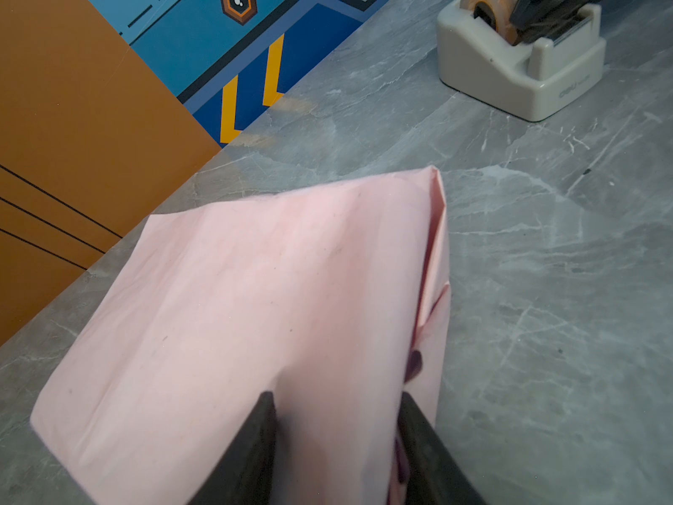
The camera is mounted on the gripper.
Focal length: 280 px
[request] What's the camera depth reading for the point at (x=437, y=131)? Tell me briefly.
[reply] About 23.4cm.
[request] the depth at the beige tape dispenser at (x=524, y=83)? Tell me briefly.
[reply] 18.5cm from the camera.
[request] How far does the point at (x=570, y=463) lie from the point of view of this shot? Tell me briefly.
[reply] Looks like 11.3cm.
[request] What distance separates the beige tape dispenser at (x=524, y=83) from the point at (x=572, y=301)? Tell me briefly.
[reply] About 13.5cm.
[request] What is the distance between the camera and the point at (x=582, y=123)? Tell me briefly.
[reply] About 17.9cm from the camera.
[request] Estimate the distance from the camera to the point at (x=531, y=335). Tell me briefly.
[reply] 13.8cm from the camera.
